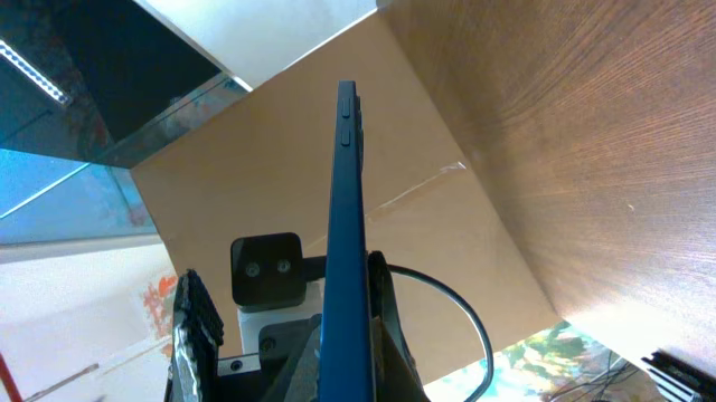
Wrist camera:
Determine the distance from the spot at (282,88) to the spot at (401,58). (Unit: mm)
294 mm

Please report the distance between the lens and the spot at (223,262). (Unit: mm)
914 mm

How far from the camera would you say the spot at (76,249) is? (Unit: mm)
1615 mm

